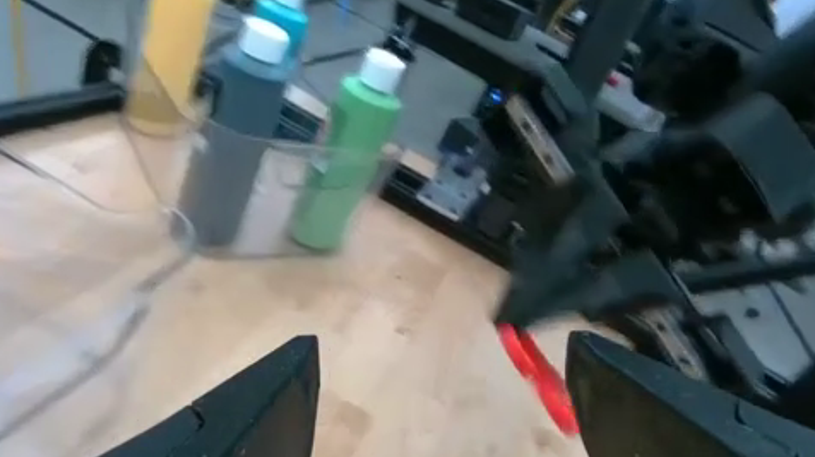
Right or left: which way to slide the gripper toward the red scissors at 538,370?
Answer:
Right, no doubt.
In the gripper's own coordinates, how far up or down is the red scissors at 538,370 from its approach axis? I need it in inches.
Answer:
Move 3 inches down.
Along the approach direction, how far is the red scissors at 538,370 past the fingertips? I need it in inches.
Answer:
Close to 4 inches.
